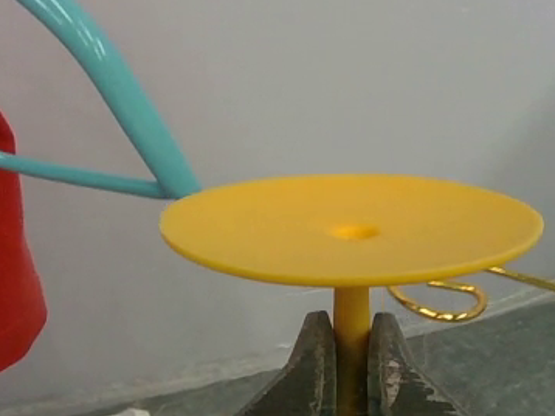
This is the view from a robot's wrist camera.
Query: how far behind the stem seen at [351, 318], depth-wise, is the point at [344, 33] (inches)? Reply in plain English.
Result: The distance from the camera to the point at [344, 33] exceeds that to the stem seen at [351, 318] by 12.0 in.
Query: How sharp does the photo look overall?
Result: It looks rather soft and slightly grainy, without crisp fine detail.
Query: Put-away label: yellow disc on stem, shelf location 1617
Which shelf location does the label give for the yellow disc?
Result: Shelf location 1617
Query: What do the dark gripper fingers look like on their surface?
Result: They look worn, with pale scuffs and scratches.
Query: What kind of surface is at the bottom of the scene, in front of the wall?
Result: A dark grey-green surface
